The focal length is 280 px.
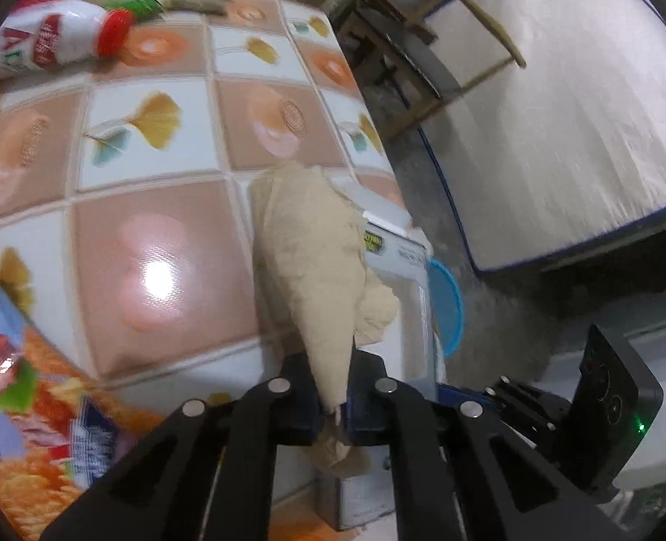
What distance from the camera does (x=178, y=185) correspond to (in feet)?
0.42

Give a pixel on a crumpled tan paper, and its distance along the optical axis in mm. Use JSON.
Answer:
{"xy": [310, 268], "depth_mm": 100}

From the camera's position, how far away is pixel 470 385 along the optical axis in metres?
1.03

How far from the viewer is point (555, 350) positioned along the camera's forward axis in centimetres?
192.9

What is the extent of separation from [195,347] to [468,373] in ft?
3.93

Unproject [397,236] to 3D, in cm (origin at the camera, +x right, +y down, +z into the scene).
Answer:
(4.3, -2.3, 17.9)

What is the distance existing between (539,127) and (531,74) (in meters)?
0.28

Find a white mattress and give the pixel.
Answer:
(569,115)

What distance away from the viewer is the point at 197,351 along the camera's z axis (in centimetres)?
11.6

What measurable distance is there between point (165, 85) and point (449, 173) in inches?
53.00

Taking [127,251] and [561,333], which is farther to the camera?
[561,333]

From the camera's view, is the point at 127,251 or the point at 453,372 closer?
the point at 127,251

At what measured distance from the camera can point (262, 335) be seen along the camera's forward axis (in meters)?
0.14

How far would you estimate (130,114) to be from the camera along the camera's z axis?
11.7cm

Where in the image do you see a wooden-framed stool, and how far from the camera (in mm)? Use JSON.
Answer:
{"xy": [399, 66], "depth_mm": 606}

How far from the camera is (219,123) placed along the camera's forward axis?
15.2 centimetres

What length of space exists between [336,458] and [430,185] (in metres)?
1.29

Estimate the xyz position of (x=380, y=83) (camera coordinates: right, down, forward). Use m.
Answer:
(0.256, -1.001, 1.215)

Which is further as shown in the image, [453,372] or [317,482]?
[453,372]

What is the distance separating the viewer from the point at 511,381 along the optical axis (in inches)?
7.25
